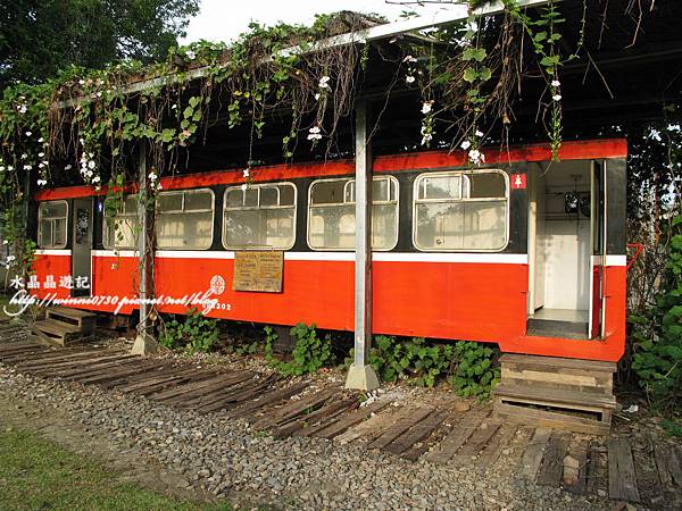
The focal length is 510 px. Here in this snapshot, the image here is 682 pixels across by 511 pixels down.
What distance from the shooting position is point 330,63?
16.2ft

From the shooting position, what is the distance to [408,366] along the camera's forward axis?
6.05 metres

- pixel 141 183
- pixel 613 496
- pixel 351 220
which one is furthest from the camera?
pixel 141 183

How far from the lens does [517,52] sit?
4.50 meters

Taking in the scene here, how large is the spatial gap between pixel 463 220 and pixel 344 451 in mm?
2762

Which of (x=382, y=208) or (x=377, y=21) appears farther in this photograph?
(x=382, y=208)

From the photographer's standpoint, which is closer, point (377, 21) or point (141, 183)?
point (377, 21)

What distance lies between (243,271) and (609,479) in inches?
194

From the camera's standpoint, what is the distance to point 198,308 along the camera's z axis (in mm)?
7590

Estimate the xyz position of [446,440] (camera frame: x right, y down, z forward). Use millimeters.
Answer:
(894, 1570, 4332)

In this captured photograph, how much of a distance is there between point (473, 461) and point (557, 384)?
130 centimetres

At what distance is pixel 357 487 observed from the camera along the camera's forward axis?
3480 mm

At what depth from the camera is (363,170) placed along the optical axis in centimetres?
579

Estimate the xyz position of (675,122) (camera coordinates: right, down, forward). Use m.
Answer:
(3.79, -1.51, 5.77)

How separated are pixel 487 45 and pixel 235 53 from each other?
256 centimetres

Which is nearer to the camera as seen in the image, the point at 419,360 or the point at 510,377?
the point at 510,377

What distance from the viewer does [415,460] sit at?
3916 mm

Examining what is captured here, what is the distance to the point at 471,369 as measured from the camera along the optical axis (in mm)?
5520

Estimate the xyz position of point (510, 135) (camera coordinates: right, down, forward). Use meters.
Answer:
(2.36, -1.66, 7.07)

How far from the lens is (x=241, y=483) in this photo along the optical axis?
11.6 feet

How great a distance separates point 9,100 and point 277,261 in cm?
469

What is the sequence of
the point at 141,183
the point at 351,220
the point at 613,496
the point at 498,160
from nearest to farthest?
the point at 613,496
the point at 498,160
the point at 351,220
the point at 141,183

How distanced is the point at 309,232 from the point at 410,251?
1414 mm
